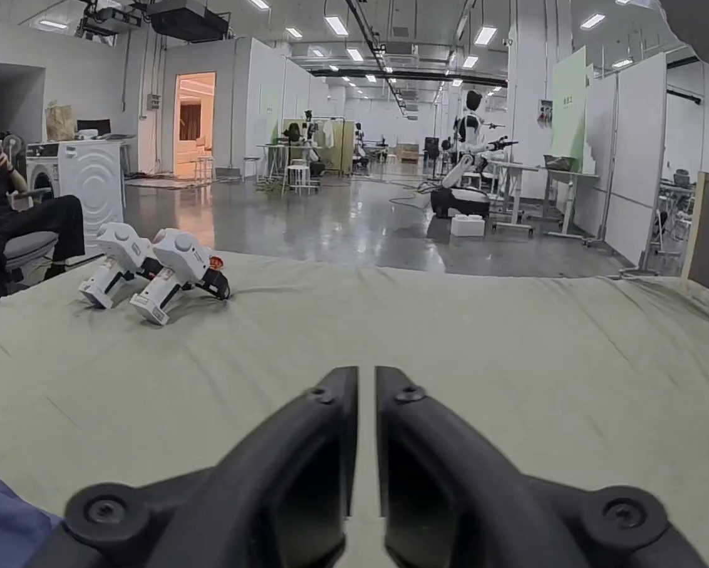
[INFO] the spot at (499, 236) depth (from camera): 3.42 meters
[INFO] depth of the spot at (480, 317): 0.76 meters
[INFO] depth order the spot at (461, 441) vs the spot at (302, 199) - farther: the spot at (302, 199)
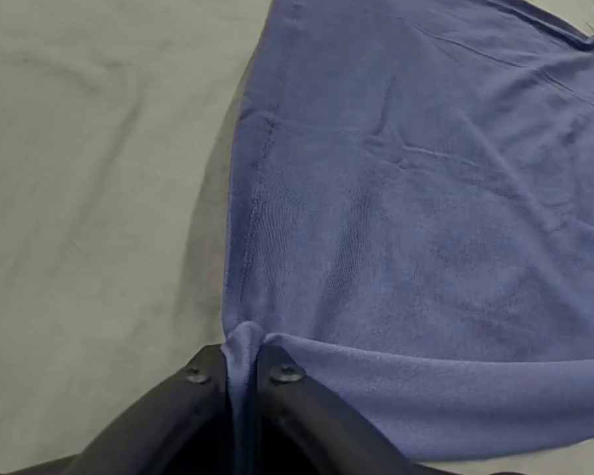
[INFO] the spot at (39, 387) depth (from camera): 0.12 meters
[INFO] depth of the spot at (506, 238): 0.20 meters
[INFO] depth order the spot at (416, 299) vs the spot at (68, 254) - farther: the spot at (416, 299)
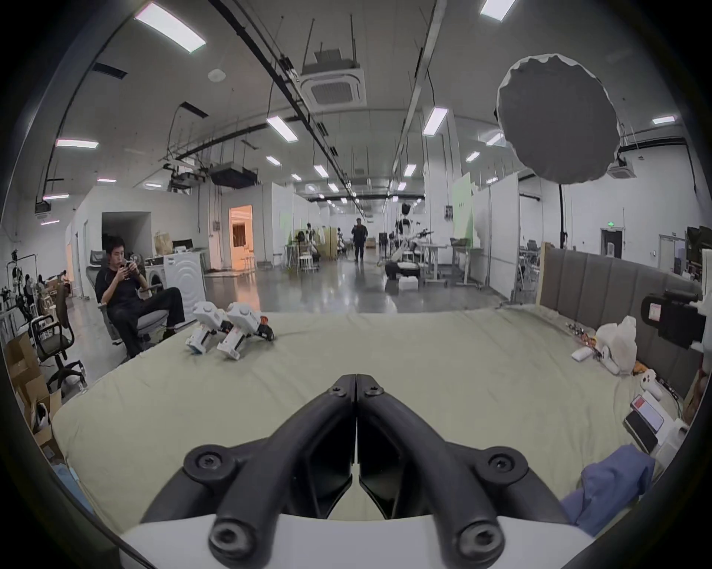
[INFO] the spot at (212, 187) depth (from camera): 5.61 meters
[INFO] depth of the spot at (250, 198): 6.06 meters
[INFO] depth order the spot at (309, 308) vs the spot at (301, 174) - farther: the spot at (301, 174)
